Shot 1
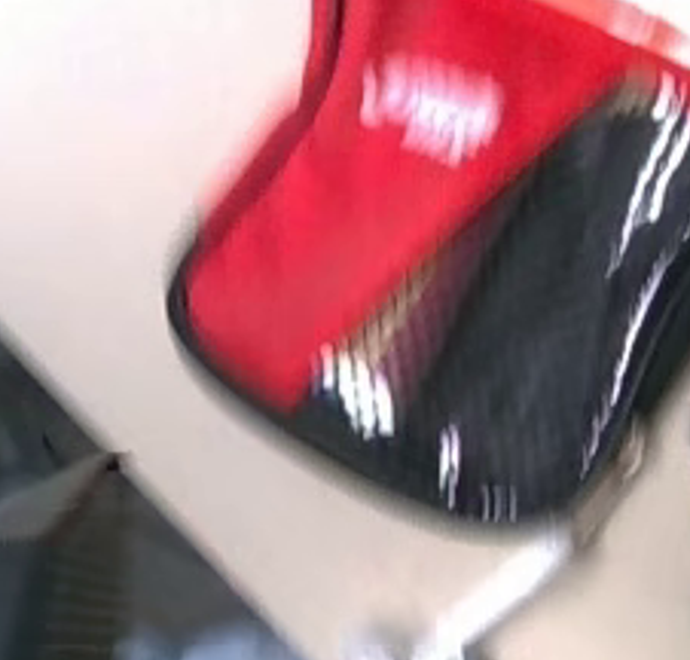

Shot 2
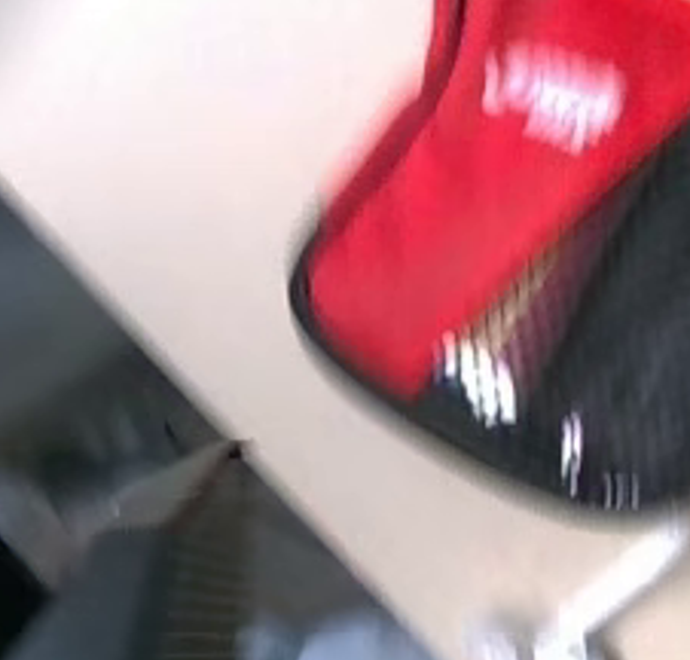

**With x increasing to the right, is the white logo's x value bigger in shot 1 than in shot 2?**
No.

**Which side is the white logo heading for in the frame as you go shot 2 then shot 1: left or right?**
Left.

